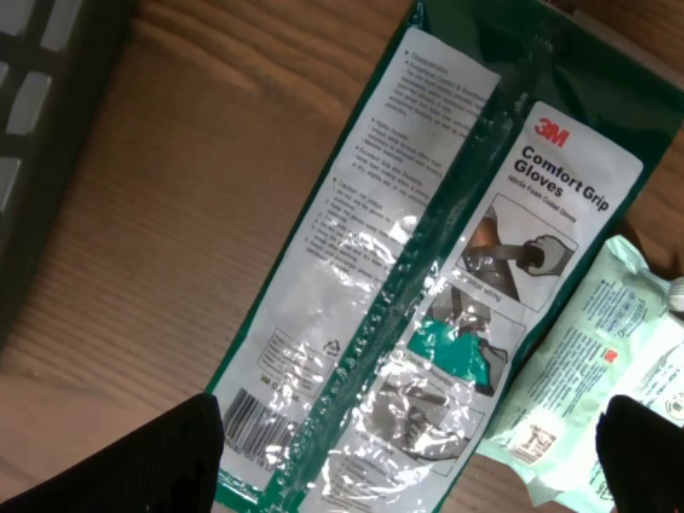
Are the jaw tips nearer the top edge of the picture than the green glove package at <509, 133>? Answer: no
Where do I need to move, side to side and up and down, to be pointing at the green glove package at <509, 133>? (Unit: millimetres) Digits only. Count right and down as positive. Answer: 47, -30
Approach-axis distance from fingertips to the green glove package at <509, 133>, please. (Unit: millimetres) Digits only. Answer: 144
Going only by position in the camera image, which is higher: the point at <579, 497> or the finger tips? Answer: the finger tips
